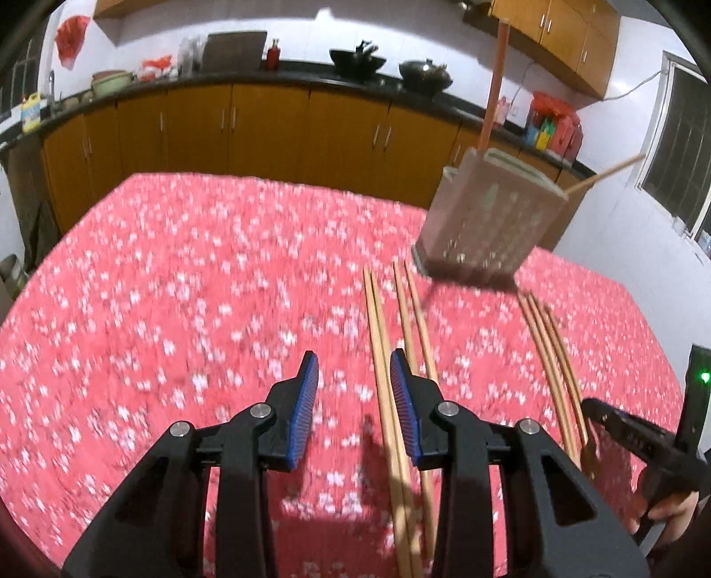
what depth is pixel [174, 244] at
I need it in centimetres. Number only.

23.8

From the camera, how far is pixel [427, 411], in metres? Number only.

0.078

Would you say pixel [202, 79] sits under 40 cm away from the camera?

Nope

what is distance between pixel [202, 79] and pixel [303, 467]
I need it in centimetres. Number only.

148.8

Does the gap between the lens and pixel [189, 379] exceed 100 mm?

Yep

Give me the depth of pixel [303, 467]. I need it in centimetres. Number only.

13.4

